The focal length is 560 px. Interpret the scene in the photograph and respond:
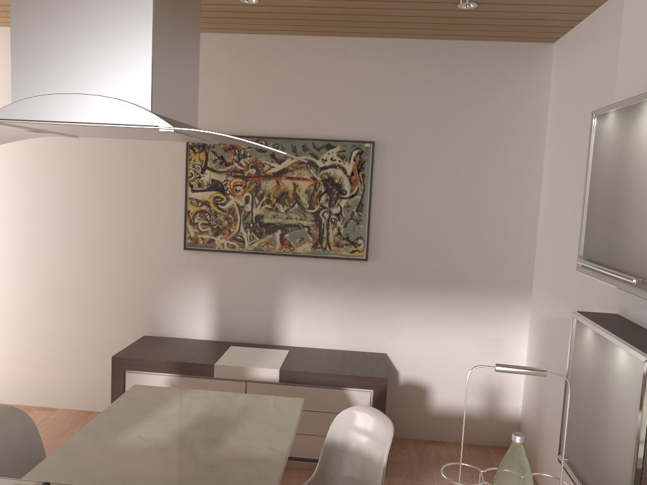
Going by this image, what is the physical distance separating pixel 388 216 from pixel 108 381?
2.34 m

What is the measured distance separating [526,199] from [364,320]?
1.34 meters

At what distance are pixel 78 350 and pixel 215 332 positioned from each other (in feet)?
3.37

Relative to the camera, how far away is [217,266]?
12.8 feet

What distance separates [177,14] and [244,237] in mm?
2864

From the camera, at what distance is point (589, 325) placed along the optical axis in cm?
196

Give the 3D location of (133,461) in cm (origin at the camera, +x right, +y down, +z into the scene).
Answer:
(-65, 75, 191)

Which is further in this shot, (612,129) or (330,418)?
(330,418)

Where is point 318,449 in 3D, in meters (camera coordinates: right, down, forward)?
(-0.03, 1.26, 3.40)

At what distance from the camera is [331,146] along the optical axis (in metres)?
3.74

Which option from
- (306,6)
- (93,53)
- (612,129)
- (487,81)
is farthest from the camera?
(487,81)

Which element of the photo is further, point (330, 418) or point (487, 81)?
point (487, 81)

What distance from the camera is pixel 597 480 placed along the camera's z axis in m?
1.84

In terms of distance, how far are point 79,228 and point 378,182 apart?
6.97 ft

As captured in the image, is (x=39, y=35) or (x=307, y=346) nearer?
(x=39, y=35)

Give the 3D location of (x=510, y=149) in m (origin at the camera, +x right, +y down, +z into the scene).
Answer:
(1.22, -0.61, 3.66)

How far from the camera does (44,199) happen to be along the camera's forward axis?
3.96 m

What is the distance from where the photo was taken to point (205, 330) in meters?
3.95

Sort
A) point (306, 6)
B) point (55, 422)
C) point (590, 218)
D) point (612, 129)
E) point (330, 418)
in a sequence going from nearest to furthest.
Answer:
point (612, 129)
point (590, 218)
point (306, 6)
point (330, 418)
point (55, 422)

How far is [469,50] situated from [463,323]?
70.7 inches

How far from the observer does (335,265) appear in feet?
12.6

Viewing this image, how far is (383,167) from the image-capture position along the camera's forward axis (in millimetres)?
3739

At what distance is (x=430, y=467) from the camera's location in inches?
139
